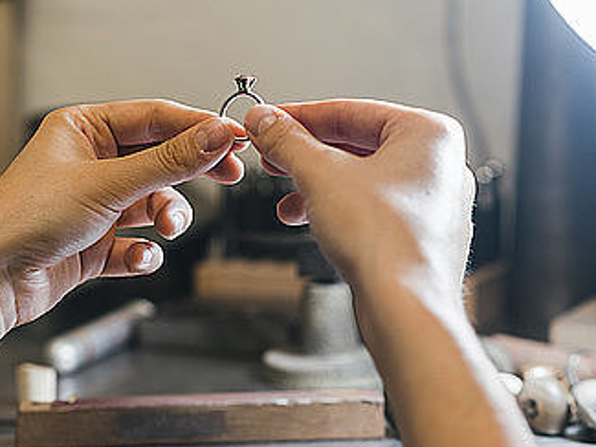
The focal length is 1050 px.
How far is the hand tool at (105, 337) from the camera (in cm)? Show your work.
Edge pixels: (44, 363), (156, 310)
Physical size across the view ≈ 13.6 cm
Size in the image = √((156 - 44)² + (363 - 310)²) = 124 px
Distance = focal length × physical size / size in the image = 1050 × 13.6 / 124 = 115.2 cm
